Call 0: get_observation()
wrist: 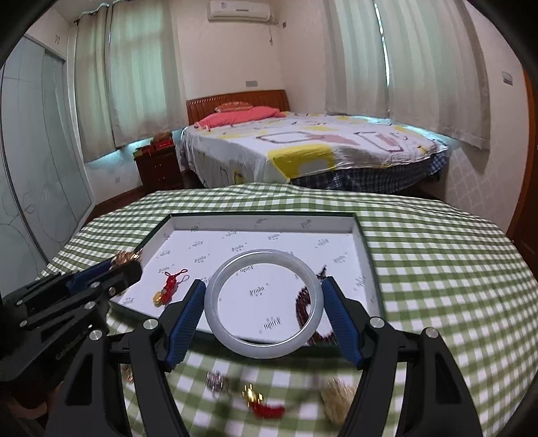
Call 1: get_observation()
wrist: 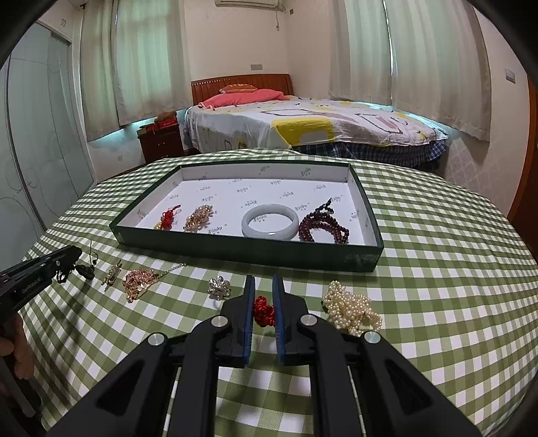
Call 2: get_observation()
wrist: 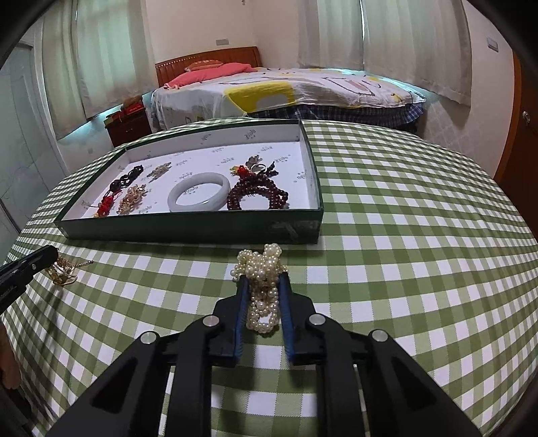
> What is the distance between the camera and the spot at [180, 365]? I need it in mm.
50 mm
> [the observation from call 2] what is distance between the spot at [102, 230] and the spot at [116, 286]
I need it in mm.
67 mm
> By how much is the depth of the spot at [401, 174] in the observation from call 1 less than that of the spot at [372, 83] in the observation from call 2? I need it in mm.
500 mm
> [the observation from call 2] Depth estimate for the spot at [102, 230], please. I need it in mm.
166 mm
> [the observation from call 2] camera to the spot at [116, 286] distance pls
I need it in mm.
140 mm
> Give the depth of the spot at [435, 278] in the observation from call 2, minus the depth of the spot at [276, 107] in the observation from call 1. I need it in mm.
-853 mm
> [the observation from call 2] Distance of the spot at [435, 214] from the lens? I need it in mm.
163 mm
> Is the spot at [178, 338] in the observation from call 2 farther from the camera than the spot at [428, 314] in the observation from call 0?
no
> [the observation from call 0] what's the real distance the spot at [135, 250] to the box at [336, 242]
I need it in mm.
308 mm
